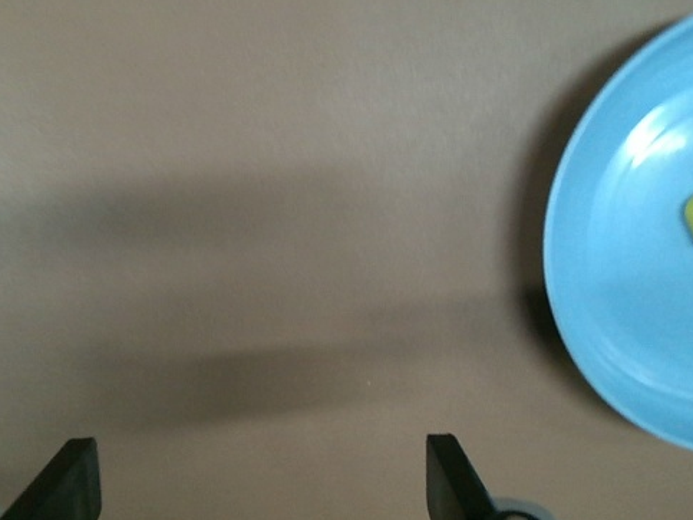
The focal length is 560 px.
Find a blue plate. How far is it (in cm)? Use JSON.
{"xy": [652, 303], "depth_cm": 25.3}
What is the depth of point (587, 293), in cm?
24.9
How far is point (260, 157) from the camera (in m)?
0.25
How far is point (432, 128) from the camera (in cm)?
25.0
